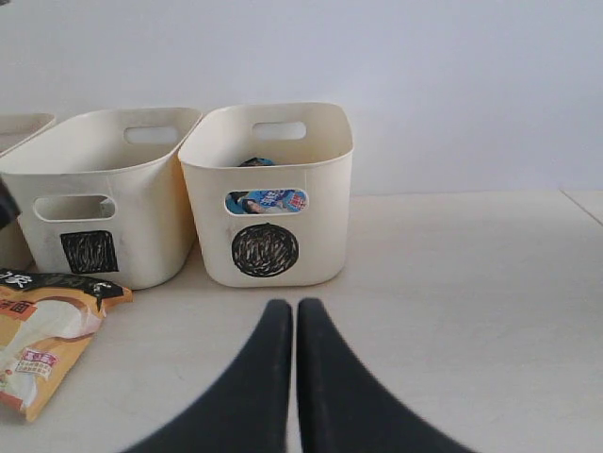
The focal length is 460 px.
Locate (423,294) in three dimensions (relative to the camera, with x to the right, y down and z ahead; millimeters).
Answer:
(127, 91, 481)

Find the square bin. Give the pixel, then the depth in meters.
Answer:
(142, 245), 0.485 meters

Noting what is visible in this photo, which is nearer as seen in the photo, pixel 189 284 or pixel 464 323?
pixel 464 323

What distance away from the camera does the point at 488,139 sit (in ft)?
2.161

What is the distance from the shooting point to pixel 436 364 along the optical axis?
0.395 meters

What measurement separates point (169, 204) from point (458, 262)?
329 millimetres

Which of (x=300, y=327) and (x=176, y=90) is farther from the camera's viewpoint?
(x=176, y=90)

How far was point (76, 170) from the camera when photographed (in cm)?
61.2

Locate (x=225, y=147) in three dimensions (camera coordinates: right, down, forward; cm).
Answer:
(-10.2, -8.1, 63.9)

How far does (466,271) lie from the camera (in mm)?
516

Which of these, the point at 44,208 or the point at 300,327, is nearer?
the point at 300,327

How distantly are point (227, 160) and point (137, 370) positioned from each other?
31.8 centimetres

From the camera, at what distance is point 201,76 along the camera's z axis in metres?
0.631

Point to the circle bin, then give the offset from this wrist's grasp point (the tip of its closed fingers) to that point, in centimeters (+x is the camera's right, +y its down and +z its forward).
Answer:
(311, 236), offset (1.2, -0.1, 35.1)

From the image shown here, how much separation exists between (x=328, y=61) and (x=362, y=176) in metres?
0.174

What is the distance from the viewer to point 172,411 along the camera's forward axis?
0.365 m

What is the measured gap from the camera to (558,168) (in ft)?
2.216

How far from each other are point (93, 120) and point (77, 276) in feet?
0.846

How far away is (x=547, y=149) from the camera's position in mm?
663
